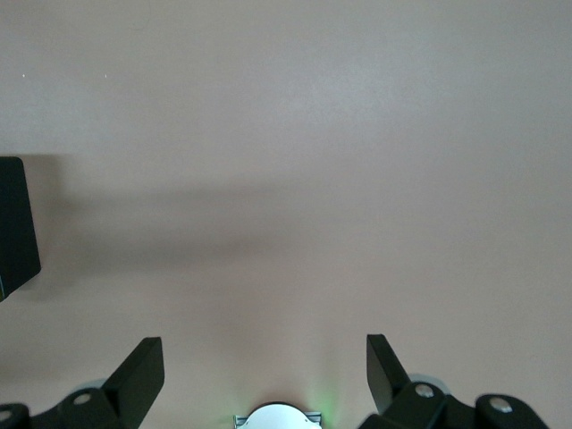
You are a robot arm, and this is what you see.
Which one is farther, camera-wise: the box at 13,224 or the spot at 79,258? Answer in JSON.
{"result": "spot at 79,258"}

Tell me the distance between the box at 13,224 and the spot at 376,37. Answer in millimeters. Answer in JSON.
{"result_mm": 677}

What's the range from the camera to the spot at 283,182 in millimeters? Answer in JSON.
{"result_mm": 620}

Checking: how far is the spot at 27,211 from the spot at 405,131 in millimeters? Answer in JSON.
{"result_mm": 683}

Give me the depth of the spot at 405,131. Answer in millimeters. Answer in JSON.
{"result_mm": 596}

